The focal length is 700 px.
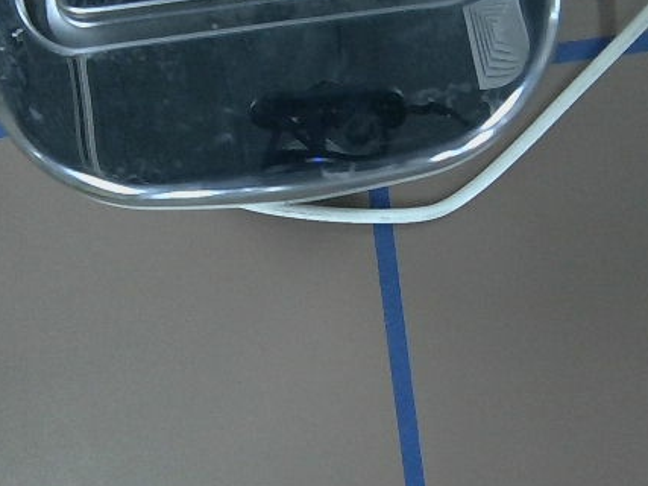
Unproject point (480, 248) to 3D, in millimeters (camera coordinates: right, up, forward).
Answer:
(79, -2, 364)

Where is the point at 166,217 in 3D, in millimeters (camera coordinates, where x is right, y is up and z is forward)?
(-82, 13, 363)

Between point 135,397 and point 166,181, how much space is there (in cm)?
22.4

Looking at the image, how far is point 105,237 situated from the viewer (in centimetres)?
36.5

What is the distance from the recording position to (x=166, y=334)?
14.52 inches

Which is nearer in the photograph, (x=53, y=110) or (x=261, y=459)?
(x=53, y=110)

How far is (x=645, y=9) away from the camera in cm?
34.0

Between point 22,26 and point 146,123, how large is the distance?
0.133ft

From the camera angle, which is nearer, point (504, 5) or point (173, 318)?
point (504, 5)

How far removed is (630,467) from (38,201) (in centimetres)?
33.5

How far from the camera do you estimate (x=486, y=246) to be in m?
0.364

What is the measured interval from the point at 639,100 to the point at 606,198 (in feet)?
0.167

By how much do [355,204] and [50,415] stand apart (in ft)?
0.647

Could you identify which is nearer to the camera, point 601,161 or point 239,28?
point 239,28

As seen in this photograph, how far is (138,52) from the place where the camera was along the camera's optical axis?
0.173 metres

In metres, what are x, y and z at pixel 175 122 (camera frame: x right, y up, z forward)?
(-0.038, 0.031, 0.175)

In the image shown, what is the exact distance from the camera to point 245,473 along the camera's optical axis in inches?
14.81

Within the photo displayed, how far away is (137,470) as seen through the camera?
376mm

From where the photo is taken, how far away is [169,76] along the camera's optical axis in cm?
17.4

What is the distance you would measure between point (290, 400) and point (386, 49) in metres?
0.239

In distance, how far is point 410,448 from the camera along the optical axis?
1.227ft
